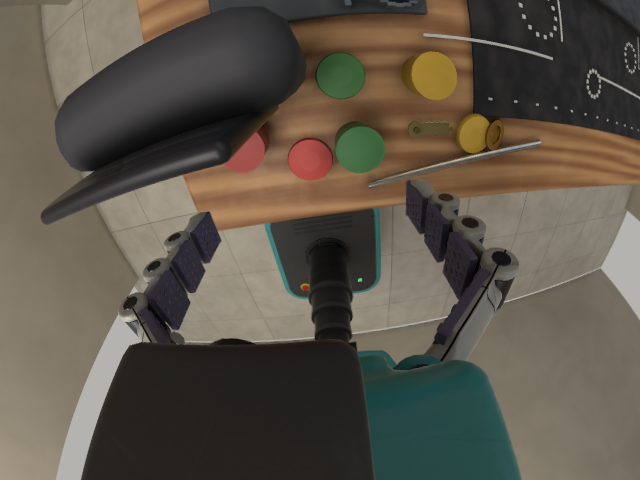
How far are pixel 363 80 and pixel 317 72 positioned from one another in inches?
2.39

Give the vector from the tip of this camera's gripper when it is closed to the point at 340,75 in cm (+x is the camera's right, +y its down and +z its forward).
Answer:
(3.4, -19.3, 13.4)

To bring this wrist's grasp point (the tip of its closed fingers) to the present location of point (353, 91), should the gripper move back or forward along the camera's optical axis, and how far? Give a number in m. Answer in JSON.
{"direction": "forward", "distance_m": 0.149}

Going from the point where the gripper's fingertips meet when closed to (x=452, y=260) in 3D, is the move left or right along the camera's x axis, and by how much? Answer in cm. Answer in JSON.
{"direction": "right", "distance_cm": 6.0}

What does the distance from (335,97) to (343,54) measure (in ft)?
0.199

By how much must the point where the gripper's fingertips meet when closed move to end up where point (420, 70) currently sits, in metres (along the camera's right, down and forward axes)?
(0.127, -0.184, 0.096)

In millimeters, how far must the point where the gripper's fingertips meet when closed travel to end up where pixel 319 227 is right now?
886

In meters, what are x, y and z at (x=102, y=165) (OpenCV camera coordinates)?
(-0.175, -0.060, 0.149)

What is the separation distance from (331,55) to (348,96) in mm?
61

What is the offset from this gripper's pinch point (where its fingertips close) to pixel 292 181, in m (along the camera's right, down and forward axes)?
(-0.034, -0.072, 0.235)

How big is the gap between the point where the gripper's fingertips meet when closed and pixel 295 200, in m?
0.261

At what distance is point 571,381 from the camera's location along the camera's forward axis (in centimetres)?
104.6

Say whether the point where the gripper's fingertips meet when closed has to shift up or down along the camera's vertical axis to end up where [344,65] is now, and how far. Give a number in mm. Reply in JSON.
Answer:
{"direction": "up", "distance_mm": 204}

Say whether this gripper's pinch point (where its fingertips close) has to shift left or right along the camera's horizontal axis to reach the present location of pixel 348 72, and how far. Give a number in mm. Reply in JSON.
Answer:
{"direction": "right", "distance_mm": 44}

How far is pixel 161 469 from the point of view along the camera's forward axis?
0.044ft

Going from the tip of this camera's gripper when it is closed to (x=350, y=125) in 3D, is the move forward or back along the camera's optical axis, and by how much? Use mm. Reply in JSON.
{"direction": "forward", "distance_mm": 162}

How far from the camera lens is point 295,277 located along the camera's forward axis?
119.4 cm

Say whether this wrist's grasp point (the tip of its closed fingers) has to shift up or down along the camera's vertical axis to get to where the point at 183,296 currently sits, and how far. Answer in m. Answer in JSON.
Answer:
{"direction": "down", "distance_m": 0.044}

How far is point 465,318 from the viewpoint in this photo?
0.200 ft

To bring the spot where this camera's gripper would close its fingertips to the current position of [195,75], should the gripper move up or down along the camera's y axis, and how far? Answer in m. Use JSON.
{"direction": "up", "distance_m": 0.073}
